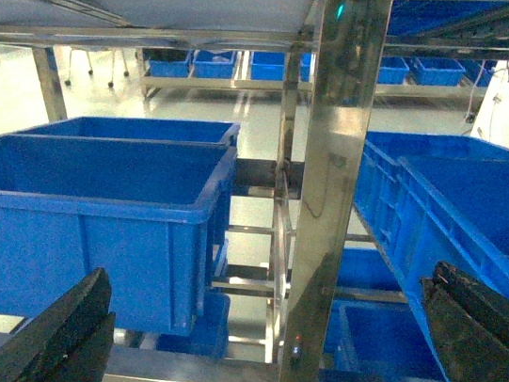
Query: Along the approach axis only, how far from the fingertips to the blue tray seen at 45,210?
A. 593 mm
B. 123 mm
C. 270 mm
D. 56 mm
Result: C. 270 mm
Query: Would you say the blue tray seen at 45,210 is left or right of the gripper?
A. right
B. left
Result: B. left
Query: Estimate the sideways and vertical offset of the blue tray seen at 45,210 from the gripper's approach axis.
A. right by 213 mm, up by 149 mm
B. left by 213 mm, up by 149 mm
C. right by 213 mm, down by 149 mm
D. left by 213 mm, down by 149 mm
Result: D. left by 213 mm, down by 149 mm
